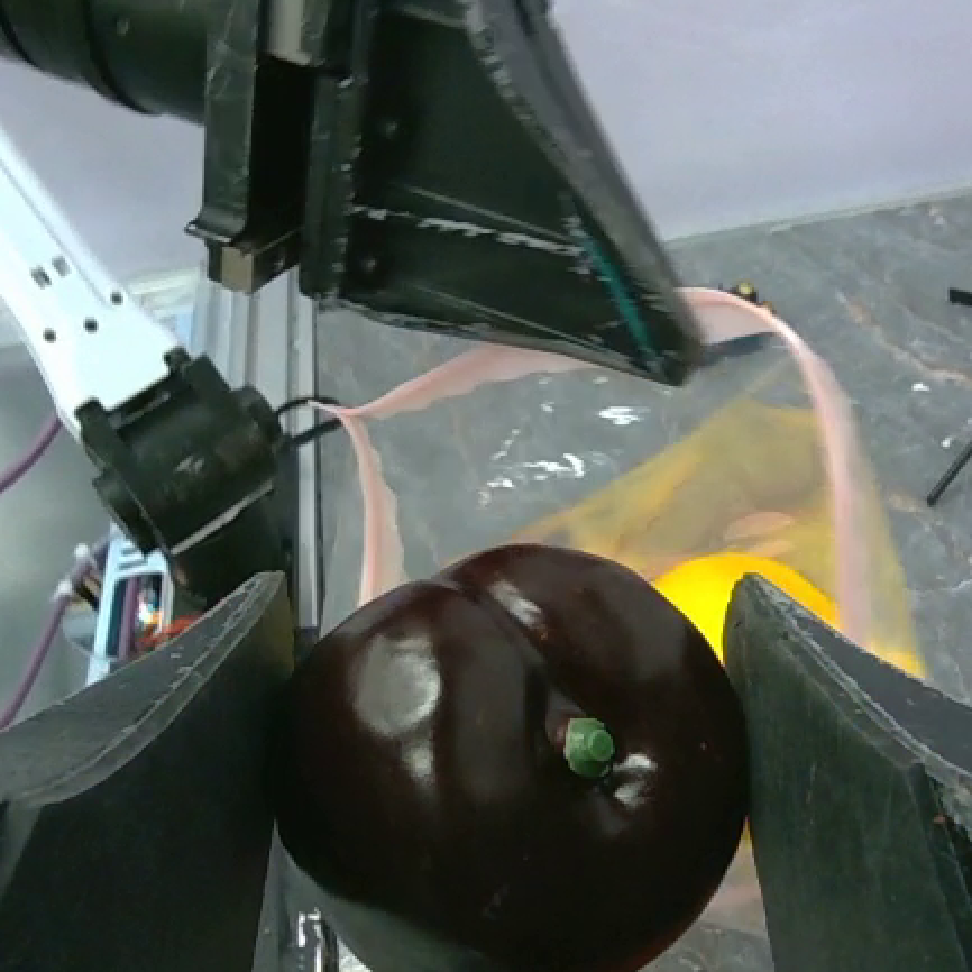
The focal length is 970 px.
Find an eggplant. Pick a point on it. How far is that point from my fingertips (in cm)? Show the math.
Where the fingertips would meet: at (514, 593), depth ~ 15.0 cm
Eggplant: at (512, 737), depth ~ 11.3 cm
Ahead = object depth - fingertip depth = 11.3 - 15.0 = -3.7 cm
Right of the fingertips ~ 0.0 cm
Down from the fingertips ~ 1.3 cm
Total distance = sqrt(ahead**2 + right**2 + down**2) = sqrt((-3.7)**2 + 0.0**2 + 1.3**2) = 3.9 cm
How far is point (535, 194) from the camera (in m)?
0.195
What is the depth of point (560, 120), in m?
0.192
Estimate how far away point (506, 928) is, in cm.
10.7
